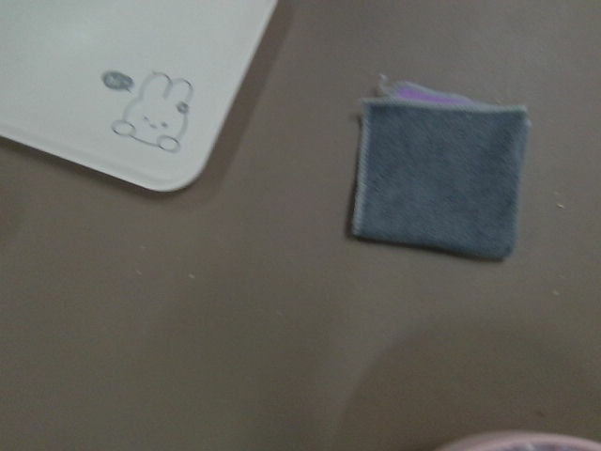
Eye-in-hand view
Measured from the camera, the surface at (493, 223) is 32.6 centimetres away.
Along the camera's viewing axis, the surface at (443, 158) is 33.9 centimetres out.
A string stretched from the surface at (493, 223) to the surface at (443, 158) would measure 6.2 centimetres.
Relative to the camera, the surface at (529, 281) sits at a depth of 33.0 centimetres.
